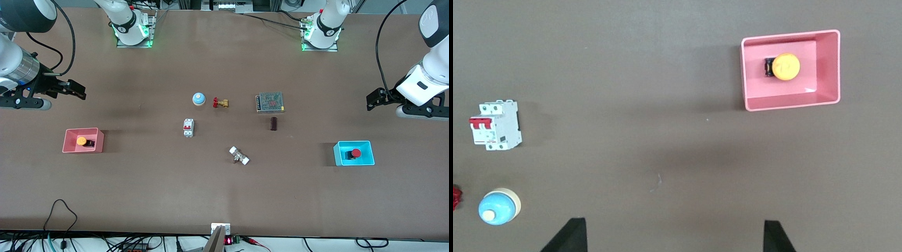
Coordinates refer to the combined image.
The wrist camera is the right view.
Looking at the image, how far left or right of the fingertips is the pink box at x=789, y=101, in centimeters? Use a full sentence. The arm's lateral step to align the jaws with the pink box at x=789, y=101 is 16.1 centimeters to the right.
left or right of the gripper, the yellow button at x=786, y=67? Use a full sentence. To bring the tool in line with the yellow button at x=786, y=67, nudge it right.
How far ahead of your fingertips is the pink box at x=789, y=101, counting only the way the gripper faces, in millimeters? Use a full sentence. Moving straight along its axis, the tool tip reaches the level of the pink box at x=789, y=101 after 324 millimeters.
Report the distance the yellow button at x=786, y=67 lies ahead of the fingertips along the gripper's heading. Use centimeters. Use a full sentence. Along the gripper's pointing direction, the yellow button at x=786, y=67 lies ahead of the fingertips by 27.8 centimeters.
